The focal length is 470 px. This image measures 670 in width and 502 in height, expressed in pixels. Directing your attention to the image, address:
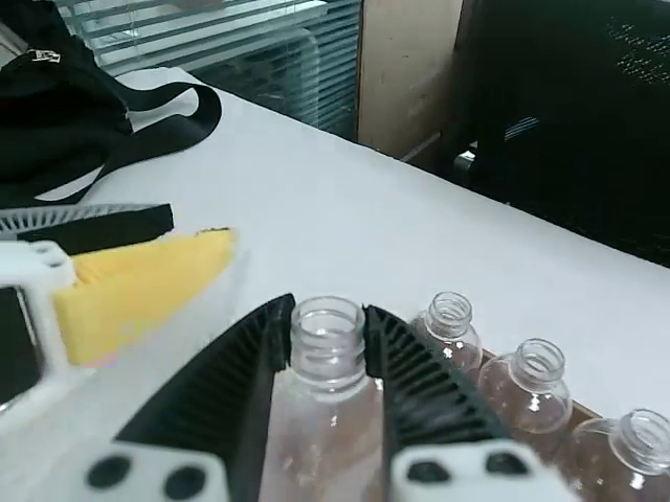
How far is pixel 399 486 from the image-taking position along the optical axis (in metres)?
0.074

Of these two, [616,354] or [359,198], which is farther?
[359,198]

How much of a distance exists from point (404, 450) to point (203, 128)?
580mm

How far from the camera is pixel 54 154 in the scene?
473 millimetres

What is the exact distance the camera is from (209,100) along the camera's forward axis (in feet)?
2.035

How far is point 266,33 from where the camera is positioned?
0.978m

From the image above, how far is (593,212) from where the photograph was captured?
0.600 m

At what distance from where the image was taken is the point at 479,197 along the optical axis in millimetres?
509

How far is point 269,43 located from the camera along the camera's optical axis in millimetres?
992

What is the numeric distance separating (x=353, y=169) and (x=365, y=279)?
0.608 ft

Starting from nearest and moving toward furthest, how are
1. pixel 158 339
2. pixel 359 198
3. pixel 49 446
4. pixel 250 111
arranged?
pixel 49 446
pixel 158 339
pixel 359 198
pixel 250 111

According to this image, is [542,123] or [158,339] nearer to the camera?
[158,339]

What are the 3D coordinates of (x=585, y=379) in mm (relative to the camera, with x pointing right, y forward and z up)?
(170, 336, -91)

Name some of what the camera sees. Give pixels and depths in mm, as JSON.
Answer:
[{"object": "bottle", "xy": [327, 350], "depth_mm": 130}]

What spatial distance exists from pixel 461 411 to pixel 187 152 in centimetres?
53.7

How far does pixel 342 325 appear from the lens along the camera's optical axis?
133 mm

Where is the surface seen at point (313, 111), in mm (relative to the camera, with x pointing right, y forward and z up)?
(-80, 1192, 354)

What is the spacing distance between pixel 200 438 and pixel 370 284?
321mm
